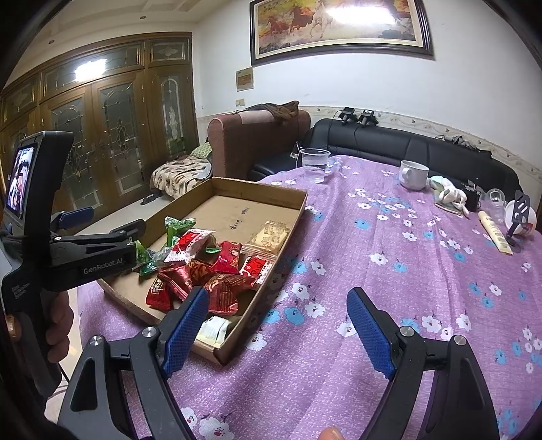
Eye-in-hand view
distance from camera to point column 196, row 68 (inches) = 94.0
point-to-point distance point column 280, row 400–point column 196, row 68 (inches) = 150.1
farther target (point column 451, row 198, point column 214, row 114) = point column 214, row 114
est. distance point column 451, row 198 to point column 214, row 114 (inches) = 124.8
